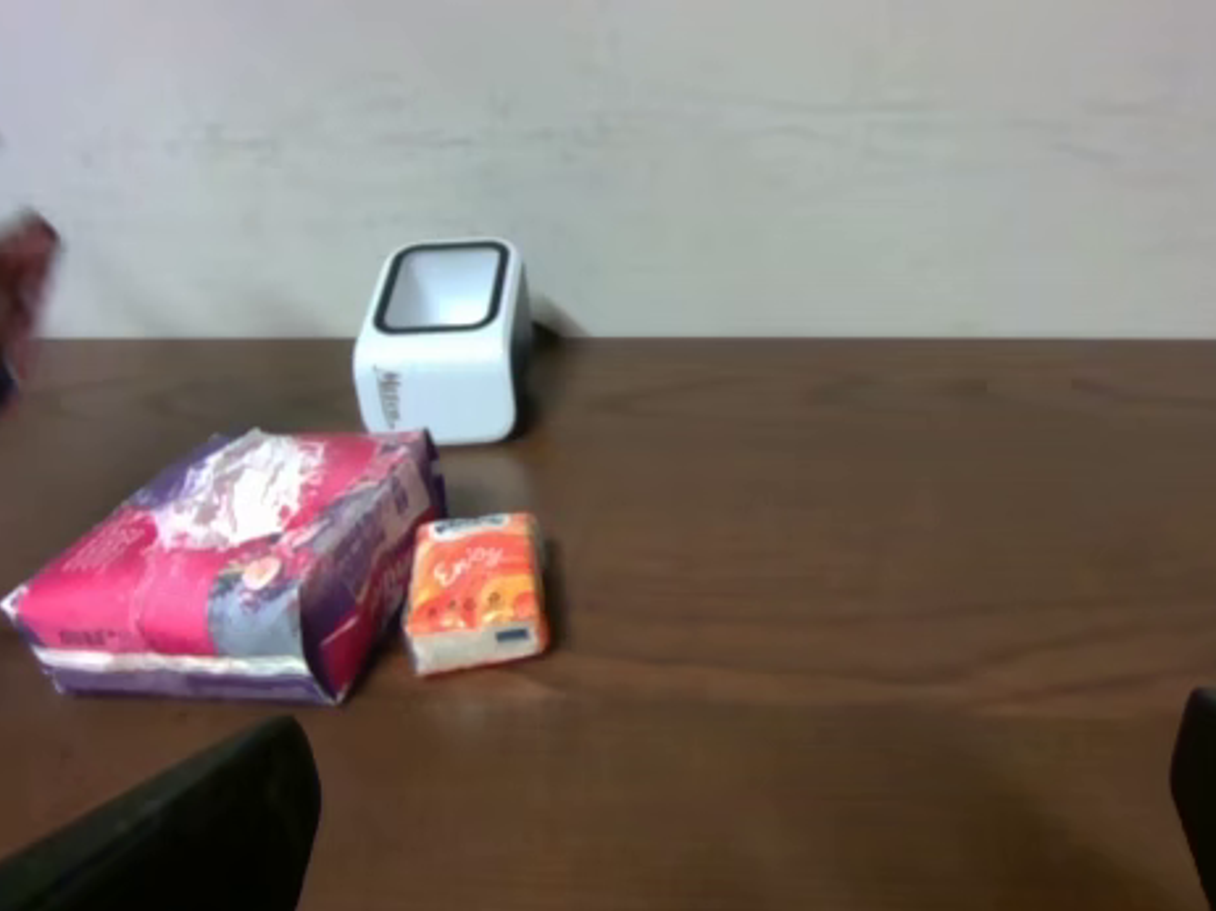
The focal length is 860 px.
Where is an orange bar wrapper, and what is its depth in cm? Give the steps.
Pixel: (475, 622)
Edge pixels: (409, 600), (540, 588)
Apparent size = √((540 - 409)² + (600 - 588)²) = 132 px
True size ≈ 5.1 cm
Depth = focal length · true size / apparent size = 860 · 5.1 / 132 = 33.2 cm
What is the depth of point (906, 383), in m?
0.54
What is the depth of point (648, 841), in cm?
27.1
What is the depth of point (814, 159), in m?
0.54
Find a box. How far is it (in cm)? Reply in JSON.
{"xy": [222, 593], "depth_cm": 29.9}
